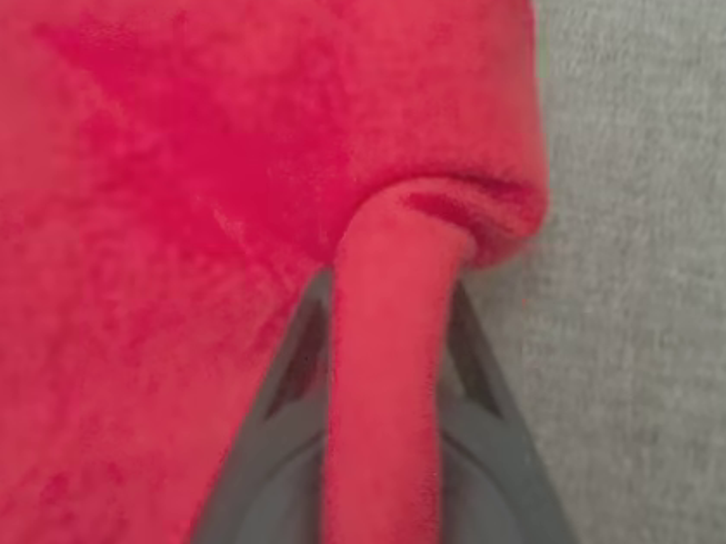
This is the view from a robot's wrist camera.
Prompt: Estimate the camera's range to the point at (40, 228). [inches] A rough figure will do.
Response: roughly 5 inches

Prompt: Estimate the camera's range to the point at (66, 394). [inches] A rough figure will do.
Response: roughly 5 inches

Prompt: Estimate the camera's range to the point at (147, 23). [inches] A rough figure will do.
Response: roughly 5 inches

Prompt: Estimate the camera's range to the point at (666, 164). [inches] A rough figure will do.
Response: roughly 6 inches

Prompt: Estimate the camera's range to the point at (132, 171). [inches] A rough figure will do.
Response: roughly 6 inches

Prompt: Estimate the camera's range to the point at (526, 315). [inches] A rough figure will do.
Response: roughly 5 inches

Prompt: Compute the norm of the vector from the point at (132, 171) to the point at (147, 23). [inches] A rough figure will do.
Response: roughly 1 inch

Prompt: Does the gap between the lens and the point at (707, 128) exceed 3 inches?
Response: yes

